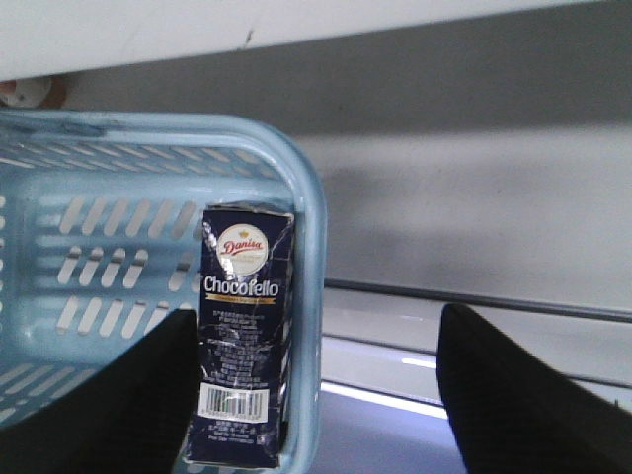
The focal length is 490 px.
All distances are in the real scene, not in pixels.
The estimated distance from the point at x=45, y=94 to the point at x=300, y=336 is 21.4 in.
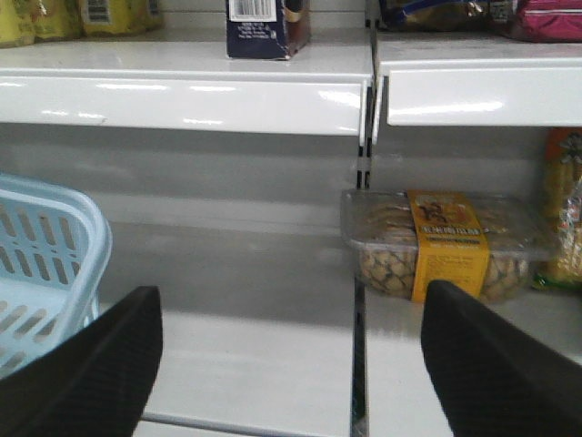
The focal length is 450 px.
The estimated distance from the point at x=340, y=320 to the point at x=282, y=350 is 3.2 in.
